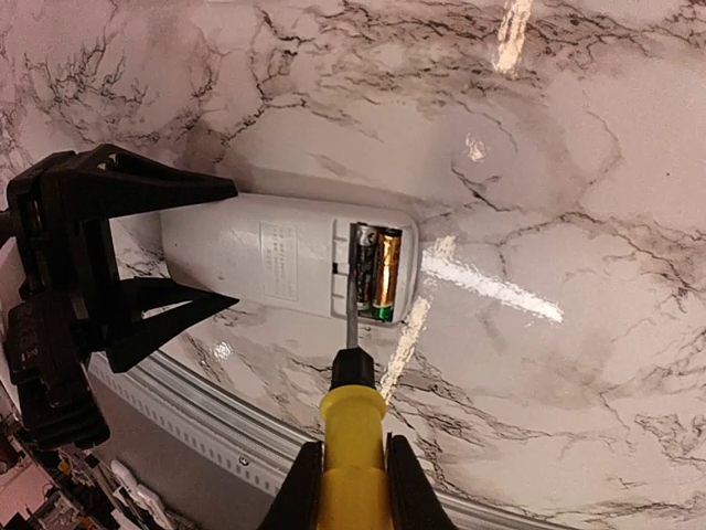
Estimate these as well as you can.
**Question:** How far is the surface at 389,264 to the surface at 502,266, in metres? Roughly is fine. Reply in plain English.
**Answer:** Around 0.05 m.

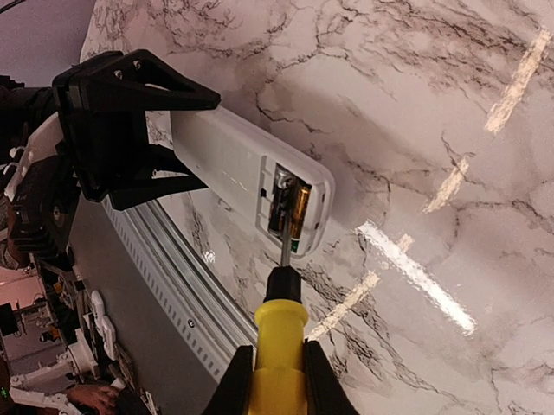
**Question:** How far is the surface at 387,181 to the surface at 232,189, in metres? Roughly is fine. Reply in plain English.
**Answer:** Around 0.09 m.

